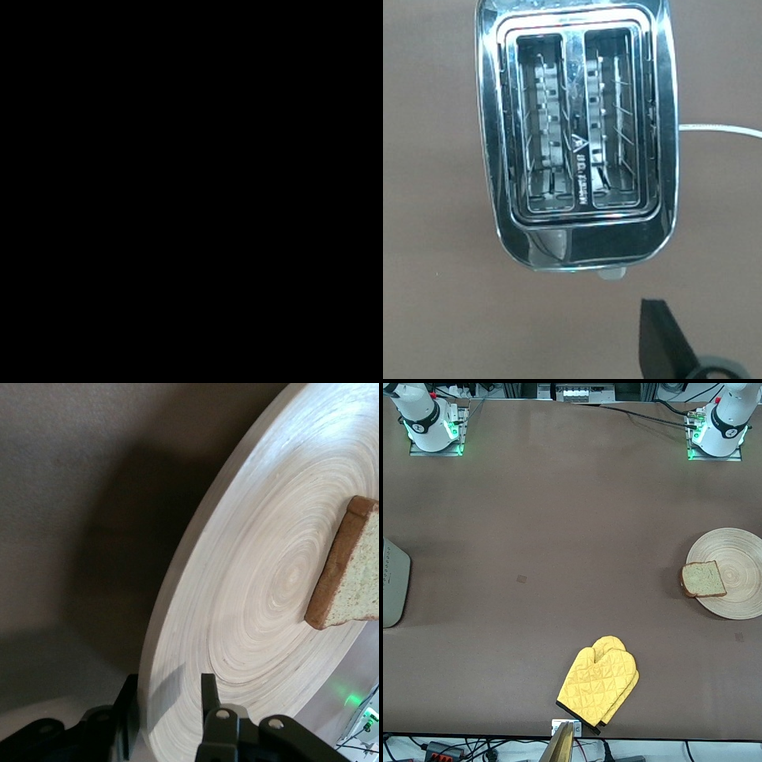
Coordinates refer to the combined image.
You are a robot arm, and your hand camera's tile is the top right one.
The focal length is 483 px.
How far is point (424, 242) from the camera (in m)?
0.583
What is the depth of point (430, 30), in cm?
54.8
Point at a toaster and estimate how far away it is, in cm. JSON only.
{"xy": [576, 112], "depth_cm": 37.3}
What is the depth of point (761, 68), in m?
0.544
